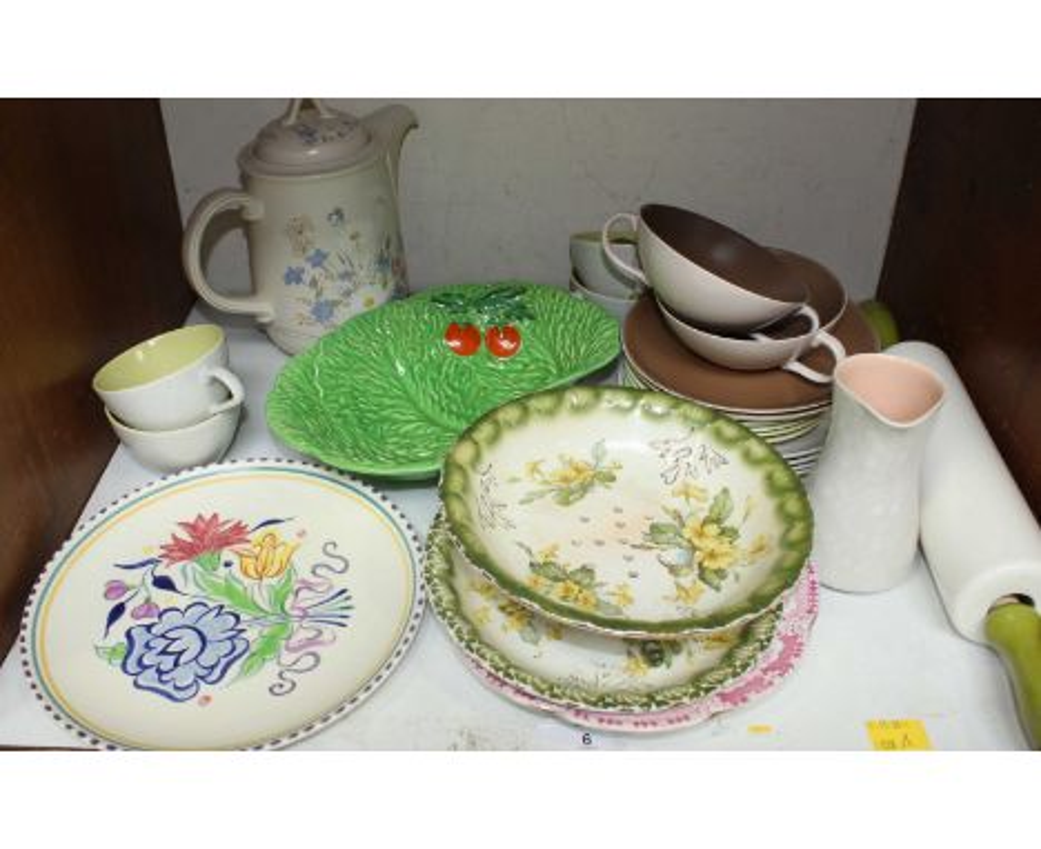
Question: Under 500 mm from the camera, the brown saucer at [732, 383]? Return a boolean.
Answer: False

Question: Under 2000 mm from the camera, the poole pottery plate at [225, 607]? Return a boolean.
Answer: True

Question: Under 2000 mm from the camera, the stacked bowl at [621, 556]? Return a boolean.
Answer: True

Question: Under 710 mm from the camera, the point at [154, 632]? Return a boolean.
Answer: False

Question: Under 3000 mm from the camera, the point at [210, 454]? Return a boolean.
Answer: True

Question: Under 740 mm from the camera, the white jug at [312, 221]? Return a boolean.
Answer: False

